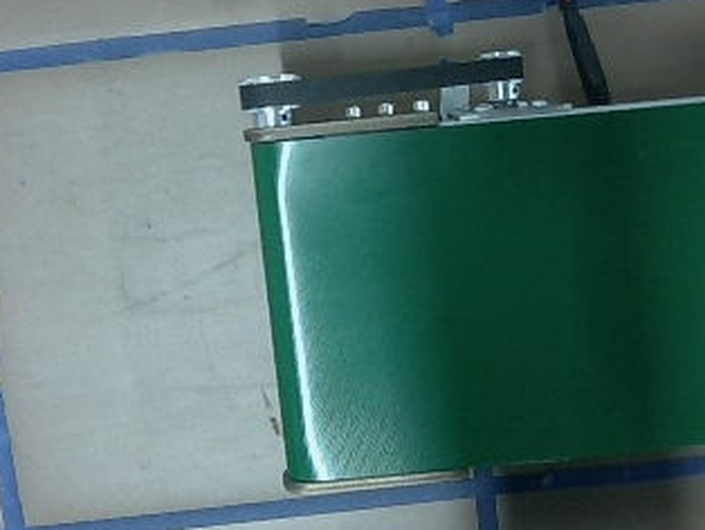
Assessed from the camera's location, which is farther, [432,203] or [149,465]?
[149,465]

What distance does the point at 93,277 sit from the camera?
51.9cm

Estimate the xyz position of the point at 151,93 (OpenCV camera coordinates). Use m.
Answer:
(-0.096, -0.082, 0.500)

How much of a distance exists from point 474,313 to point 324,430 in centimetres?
8.2

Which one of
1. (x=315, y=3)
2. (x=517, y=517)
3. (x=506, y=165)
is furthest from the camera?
(x=517, y=517)

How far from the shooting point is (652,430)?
446 mm

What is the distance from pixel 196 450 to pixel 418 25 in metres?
0.239

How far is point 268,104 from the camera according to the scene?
1.410ft

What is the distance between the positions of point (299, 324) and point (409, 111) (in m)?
0.103

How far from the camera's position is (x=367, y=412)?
1.468 feet

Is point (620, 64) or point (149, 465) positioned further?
point (149, 465)

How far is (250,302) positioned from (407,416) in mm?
113

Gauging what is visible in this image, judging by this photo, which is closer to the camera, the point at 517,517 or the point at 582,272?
the point at 582,272

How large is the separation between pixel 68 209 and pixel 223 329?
0.095 meters

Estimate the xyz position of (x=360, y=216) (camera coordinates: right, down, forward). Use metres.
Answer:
(0.003, -0.020, 0.432)

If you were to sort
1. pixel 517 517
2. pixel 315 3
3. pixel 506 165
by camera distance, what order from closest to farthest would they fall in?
pixel 506 165 < pixel 315 3 < pixel 517 517

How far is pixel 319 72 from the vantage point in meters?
0.495

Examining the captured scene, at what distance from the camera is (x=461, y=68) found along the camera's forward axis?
448 millimetres

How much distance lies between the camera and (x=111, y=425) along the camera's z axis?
0.534m

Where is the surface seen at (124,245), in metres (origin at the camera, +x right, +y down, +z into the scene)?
(-0.112, -0.010, 0.515)

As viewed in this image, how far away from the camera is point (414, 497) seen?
1.762 feet

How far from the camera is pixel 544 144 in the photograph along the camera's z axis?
42.4cm

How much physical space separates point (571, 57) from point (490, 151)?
0.096 meters
